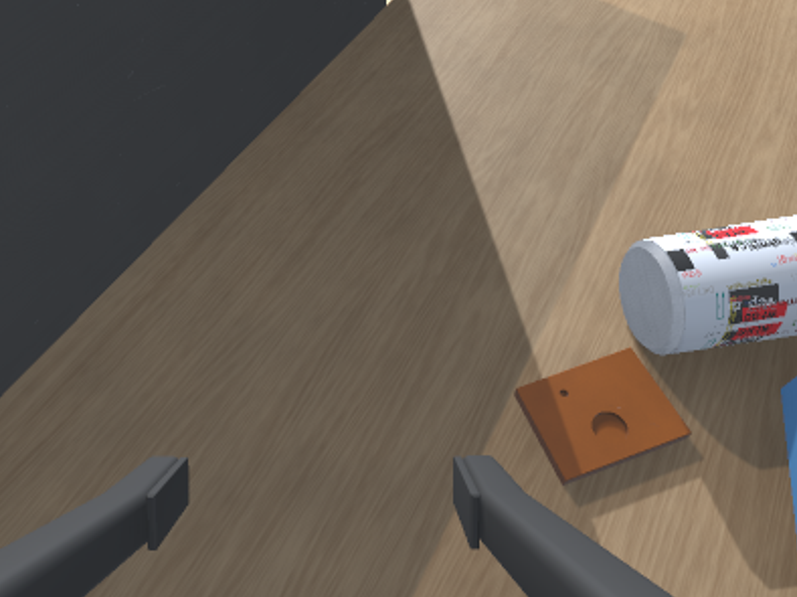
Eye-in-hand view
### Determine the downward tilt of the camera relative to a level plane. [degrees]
56°

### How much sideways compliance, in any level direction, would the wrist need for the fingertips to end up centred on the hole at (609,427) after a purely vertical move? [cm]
16 cm

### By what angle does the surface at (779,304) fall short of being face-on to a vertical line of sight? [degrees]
54°

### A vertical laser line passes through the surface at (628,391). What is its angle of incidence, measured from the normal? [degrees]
0°

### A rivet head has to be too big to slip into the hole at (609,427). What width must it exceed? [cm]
2 cm

